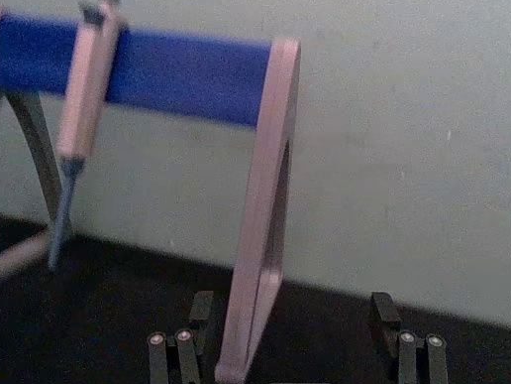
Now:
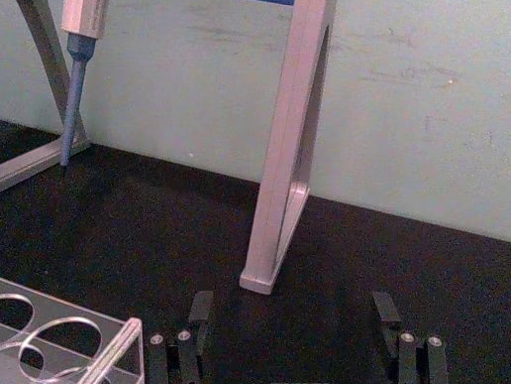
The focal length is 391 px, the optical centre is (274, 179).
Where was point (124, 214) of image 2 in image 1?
[106, 306]
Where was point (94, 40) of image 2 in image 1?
[85, 157]
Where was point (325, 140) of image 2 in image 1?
[296, 228]
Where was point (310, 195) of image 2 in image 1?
[283, 282]
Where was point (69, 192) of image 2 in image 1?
[55, 284]
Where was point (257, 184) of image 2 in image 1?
[235, 270]
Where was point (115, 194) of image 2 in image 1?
[99, 286]
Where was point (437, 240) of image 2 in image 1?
[404, 320]
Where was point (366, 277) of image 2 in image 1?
[336, 361]
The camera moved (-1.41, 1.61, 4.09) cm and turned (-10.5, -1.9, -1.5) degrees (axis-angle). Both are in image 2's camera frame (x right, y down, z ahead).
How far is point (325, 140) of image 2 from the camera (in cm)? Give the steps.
In image 1: (296, 228)
Lens distortion: small
Corrected for the turn = (296, 228) rotated by (10.5, 1.9, 1.5) degrees = (309, 157)
Shift in y = 157 - 140 = 17 px
Pixels from centre = 157 - 179 = -22 px
Depth = (focal length * move down - pixels from centre * move ahead) / shift = (391 * 1.61 - (-22) * 4.09) / 17 = (629.51 - (-89.98)) / 17 = 719.49 / 17 = 42.3 cm
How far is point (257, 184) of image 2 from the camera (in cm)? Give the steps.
In image 1: (235, 270)
Lens distortion: small
Corrected for the turn = (235, 270) rotated by (10.5, 1.9, 1.5) degrees = (248, 196)
Shift in y = 196 - 184 = 12 px
Pixels from centre = 196 - 179 = 17 px
Depth = (focal length * move down - pixels from centre * move ahead) / shift = (391 * 1.61 - 17 * 4.09) / 12 = (629.51 - 69.53) / 12 = 559.98 / 12 = 46.7 cm
